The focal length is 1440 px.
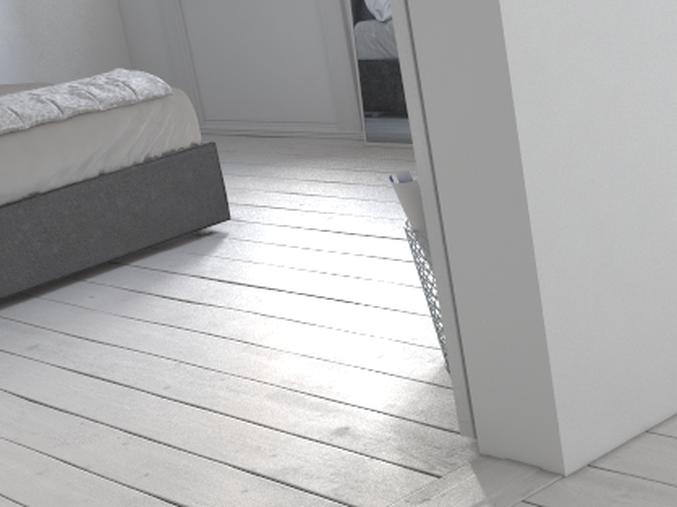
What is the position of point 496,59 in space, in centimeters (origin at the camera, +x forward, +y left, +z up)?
(246, -27, 33)

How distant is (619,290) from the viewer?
268 cm

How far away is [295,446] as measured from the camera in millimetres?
3014

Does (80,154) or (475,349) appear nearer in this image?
(475,349)

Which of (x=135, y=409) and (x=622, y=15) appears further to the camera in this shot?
(x=135, y=409)

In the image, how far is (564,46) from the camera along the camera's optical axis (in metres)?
2.53

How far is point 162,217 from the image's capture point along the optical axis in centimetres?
493

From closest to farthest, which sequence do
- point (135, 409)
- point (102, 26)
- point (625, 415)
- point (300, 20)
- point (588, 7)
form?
point (588, 7)
point (625, 415)
point (135, 409)
point (300, 20)
point (102, 26)

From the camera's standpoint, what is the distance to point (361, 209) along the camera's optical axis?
5052 mm

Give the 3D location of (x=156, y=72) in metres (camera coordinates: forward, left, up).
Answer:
(7.57, 0.95, 0.94)

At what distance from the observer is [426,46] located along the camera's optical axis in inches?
102

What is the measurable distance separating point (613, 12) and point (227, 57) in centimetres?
459

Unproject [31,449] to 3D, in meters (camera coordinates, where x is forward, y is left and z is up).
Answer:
(3.30, 0.71, -0.45)

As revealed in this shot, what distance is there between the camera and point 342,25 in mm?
6275

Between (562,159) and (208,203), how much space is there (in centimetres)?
263

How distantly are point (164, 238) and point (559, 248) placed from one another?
2.57 metres

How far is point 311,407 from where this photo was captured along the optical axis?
322 centimetres

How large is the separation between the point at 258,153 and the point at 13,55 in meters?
1.57

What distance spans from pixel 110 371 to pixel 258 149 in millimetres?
2972

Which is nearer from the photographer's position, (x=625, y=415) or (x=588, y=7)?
(x=588, y=7)

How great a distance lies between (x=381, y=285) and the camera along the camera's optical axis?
13.4 ft

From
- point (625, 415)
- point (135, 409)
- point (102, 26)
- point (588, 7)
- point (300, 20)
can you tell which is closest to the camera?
point (588, 7)

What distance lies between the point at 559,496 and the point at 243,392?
106 cm
